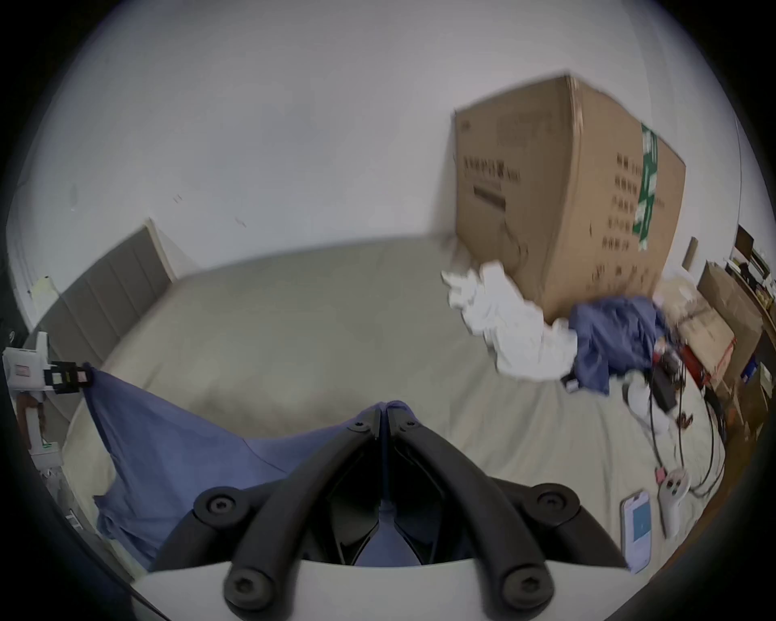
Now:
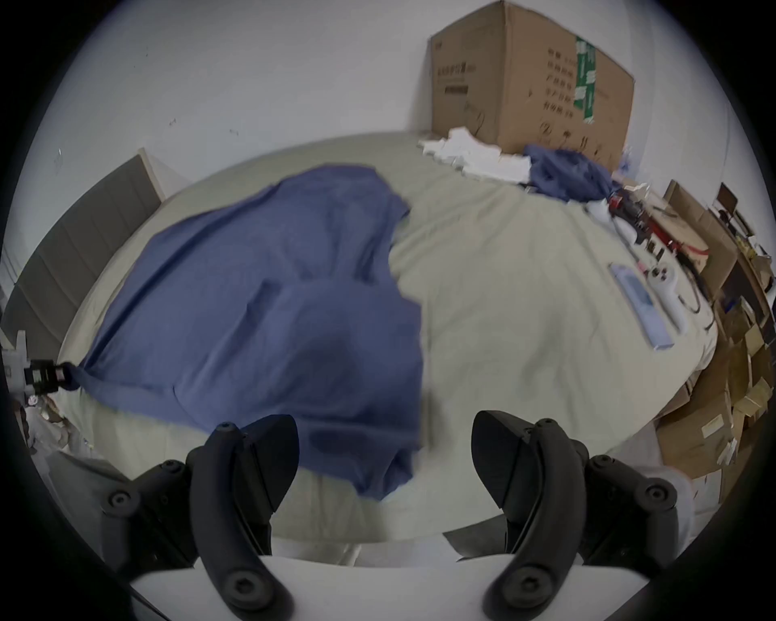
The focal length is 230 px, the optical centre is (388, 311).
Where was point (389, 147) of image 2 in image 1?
[411, 287]
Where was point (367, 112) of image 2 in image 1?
[386, 215]
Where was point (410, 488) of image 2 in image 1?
out of view
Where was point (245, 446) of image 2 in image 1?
on the gripper
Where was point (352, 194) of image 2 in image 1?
hidden
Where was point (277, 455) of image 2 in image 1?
on the gripper
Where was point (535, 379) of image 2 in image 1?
out of view
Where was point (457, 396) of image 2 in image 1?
out of view
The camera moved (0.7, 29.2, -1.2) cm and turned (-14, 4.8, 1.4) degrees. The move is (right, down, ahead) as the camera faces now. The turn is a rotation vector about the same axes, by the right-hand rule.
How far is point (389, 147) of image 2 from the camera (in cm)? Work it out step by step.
In image 1: (411, 287)
Lens distortion: too large to triangulate
Depth ≈ 59.2 cm
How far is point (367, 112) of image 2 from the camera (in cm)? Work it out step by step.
In image 1: (386, 215)
Lens distortion: too large to triangulate
Depth ≈ 76.8 cm
